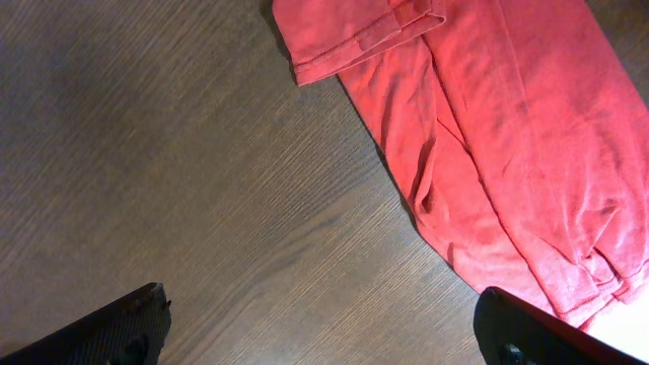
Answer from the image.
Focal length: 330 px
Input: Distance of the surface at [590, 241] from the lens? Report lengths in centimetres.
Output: 29.2
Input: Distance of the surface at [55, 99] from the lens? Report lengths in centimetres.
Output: 25.3
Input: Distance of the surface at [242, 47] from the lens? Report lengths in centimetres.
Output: 25.2
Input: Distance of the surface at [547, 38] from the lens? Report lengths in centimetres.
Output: 25.4
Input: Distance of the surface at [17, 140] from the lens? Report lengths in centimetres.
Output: 25.7
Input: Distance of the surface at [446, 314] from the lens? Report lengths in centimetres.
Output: 30.9
